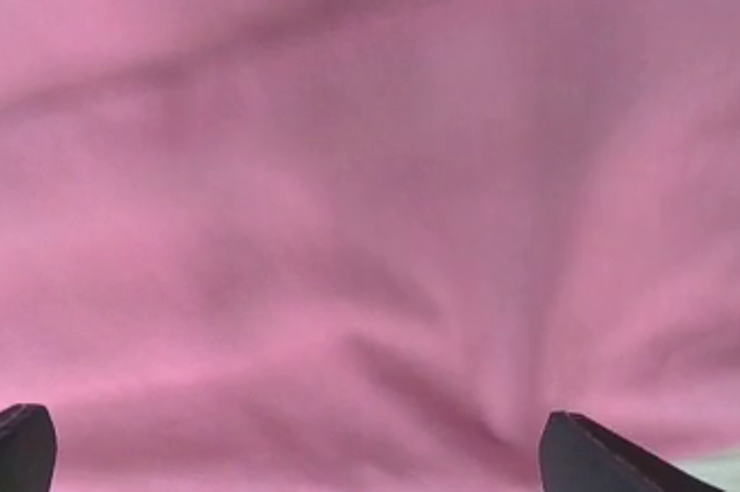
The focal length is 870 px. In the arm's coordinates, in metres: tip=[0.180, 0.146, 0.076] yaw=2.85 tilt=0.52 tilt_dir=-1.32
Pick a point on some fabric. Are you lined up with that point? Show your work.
Fabric: at (311, 145)
Going straight down, the gripper lands at: (380, 287)
Offset right in the picture ~ -0.017 m
Offset up in the picture ~ 0.033 m
Picture right, in the arm's axes = (cos(yaw), sin(yaw)) = (cos(2.85), sin(2.85)) = (-0.958, 0.287)
Picture up, in the arm's axes = (-sin(yaw), cos(yaw)) = (-0.287, -0.958)
Move = offset right * picture right + offset up * picture up = -0.017 * (-0.958, 0.287) + 0.033 * (-0.287, -0.958) = (0.007, -0.036) m
New position = tip + move = (0.180, 0.146) + (0.007, -0.036) = (0.187, 0.110) m
Distance to move = sqrt(0.007**2 + (-0.036)**2) = 0.037 m
Lined up (within 0.02 m)? 0.037 >= 0.02, so no
